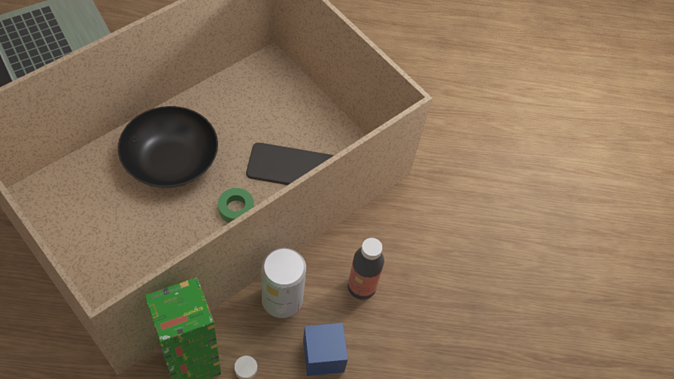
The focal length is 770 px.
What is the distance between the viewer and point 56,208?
1.298m

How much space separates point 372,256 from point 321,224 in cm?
15.9

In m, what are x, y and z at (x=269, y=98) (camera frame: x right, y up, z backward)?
(-0.127, 0.172, -1.458)

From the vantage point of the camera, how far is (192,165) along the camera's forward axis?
1.360m

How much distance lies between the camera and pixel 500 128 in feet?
4.821

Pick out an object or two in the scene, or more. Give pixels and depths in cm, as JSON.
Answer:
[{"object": "bowl", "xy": [168, 147], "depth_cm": 137.7}, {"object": "bottle", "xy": [366, 269], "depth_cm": 117.3}, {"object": "cap", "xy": [245, 368], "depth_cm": 117.1}]

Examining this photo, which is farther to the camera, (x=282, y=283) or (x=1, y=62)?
(x=1, y=62)

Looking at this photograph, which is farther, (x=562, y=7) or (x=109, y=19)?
(x=562, y=7)

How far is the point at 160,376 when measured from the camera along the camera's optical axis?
1167 millimetres

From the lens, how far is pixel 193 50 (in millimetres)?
1383

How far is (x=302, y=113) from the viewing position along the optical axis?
4.745ft

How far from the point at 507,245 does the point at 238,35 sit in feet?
2.033

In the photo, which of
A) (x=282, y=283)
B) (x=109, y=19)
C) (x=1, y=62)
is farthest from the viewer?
(x=109, y=19)

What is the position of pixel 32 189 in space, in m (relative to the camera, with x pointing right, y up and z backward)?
(-0.516, 0.001, -1.314)

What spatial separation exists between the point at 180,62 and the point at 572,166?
0.742 metres

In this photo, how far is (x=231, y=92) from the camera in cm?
145.8

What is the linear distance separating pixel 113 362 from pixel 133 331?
0.233 ft

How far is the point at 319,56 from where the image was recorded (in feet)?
4.646
